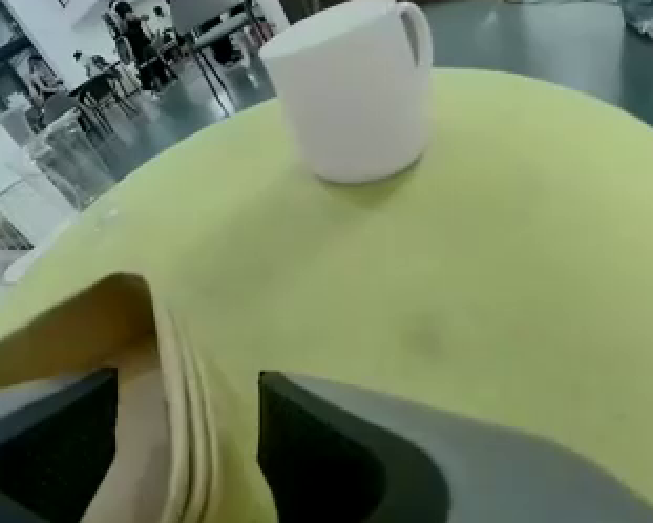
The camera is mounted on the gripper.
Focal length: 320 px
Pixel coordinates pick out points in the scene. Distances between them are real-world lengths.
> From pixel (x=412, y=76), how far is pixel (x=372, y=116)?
3.5 cm
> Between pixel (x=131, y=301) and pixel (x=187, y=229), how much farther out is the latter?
11.1 cm
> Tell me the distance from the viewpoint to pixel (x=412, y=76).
16.9 cm
